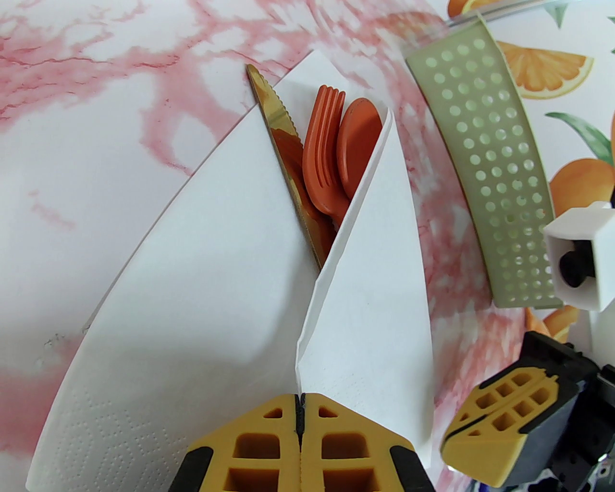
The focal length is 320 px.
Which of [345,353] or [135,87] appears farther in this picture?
[345,353]

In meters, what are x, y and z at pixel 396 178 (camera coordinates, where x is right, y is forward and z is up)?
(0.042, 0.136, 0.030)

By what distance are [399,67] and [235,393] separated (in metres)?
0.241

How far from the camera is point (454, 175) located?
0.825ft

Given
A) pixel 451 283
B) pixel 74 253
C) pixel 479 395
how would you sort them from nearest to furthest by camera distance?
pixel 74 253
pixel 479 395
pixel 451 283

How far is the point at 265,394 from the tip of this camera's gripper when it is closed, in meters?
0.006

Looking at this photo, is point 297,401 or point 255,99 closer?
point 297,401

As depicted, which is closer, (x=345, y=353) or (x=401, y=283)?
(x=345, y=353)

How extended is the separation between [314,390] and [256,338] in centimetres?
2.8

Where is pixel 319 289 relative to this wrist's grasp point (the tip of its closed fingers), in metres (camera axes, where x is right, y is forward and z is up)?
(0.012, 0.017, 0.032)

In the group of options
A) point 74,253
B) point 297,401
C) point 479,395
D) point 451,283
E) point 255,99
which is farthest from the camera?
point 451,283

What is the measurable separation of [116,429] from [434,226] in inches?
8.00

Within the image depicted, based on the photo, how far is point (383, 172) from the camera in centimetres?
12.9

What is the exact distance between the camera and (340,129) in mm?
120

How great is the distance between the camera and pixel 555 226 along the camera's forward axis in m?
0.119

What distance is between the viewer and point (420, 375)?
0.465 ft

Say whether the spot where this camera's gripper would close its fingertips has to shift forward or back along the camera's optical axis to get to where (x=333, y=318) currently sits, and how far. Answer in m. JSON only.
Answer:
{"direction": "forward", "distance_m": 0.018}

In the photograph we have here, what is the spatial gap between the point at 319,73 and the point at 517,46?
2.241ft

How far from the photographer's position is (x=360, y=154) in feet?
0.401

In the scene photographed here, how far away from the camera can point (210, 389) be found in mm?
82

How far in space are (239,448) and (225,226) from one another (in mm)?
62

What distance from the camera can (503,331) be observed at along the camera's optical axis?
0.336 m

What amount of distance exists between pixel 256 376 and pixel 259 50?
0.122 meters

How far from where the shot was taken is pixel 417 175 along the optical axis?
19.4 cm

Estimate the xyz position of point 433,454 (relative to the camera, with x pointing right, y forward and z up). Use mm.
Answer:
(93, 173, -143)

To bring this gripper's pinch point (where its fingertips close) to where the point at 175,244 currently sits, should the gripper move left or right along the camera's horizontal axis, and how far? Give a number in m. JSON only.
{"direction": "left", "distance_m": 0.028}

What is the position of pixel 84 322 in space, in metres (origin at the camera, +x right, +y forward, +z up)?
(-0.051, 0.062, -0.018)
